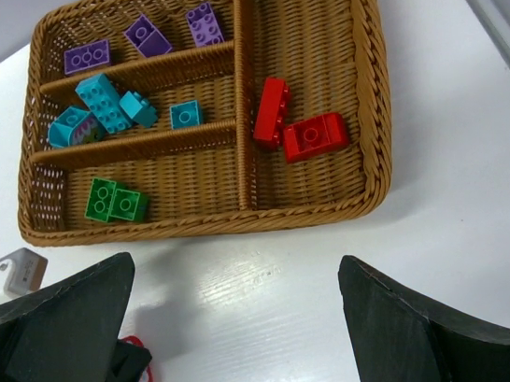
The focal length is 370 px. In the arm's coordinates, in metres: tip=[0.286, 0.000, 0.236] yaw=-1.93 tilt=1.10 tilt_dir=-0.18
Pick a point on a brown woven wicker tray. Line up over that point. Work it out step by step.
Brown woven wicker tray: at (373, 135)
Where the gripper would land: (322, 278)
Gap right in the image ≈ 0.056 m
Gap up in the image ≈ 0.115 m
Image right, in the arm's axes = (cos(yaw), sin(yaw)) = (cos(-1.93), sin(-1.93)) = (-0.352, -0.936)
Image up, in the arm's axes = (-sin(yaw), cos(yaw)) = (0.936, -0.352)
Move = gap right × image right + gap up × image up = 0.056 × (-0.352, -0.936) + 0.115 × (0.936, -0.352) = (0.088, -0.093) m
Goal = tip + move = (0.286, 0.000) + (0.088, -0.093) = (0.374, -0.093) m
Distance to move = √(0.088² + (-0.093)²) = 0.128 m
Lined up before the move (within 0.02 m)? 0.128 ≥ 0.02, so no
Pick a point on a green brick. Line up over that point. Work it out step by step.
Green brick: at (116, 202)
Where the gripper would land: (322, 278)
Gap right in the image ≈ -0.218 m
Gap up in the image ≈ 0.085 m
Image right, in the arm's axes = (cos(yaw), sin(yaw)) = (cos(-1.93), sin(-1.93)) = (-0.352, -0.936)
Image up, in the arm's axes = (-sin(yaw), cos(yaw)) = (0.936, -0.352)
Move = gap right × image right + gap up × image up = -0.218 × (-0.352, -0.936) + 0.085 × (0.936, -0.352) = (0.156, 0.174) m
Goal = tip + move = (0.286, 0.000) + (0.156, 0.174) = (0.442, 0.174) m
Distance to move = √(0.156² + 0.174²) = 0.234 m
Lined up before the move (within 0.02 m)? 0.234 ≥ 0.02, so no
